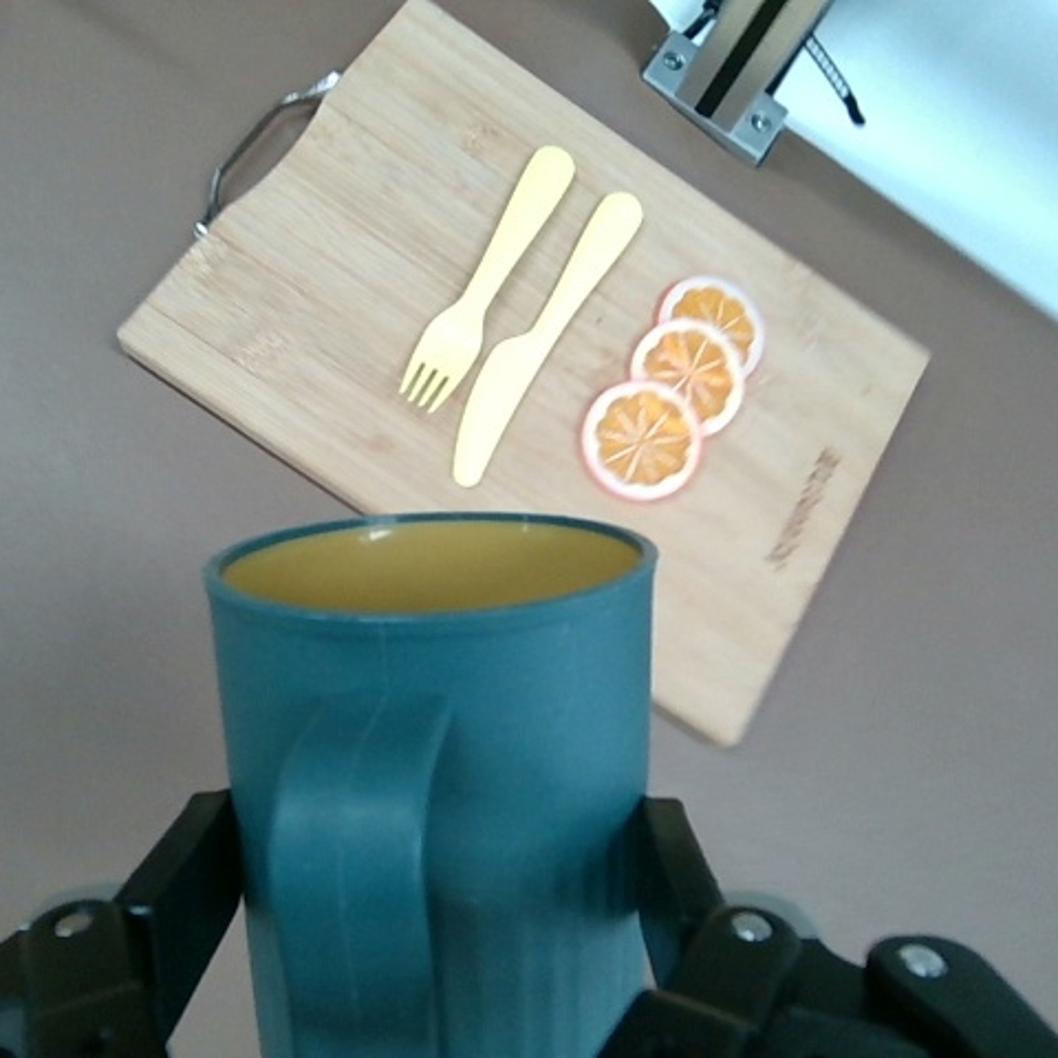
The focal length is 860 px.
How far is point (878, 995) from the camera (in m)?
0.102
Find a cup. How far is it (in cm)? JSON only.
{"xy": [435, 772], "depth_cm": 11.9}
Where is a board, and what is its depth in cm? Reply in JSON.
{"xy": [329, 243], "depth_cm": 39.4}
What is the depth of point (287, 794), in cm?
10.9
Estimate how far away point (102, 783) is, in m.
0.343
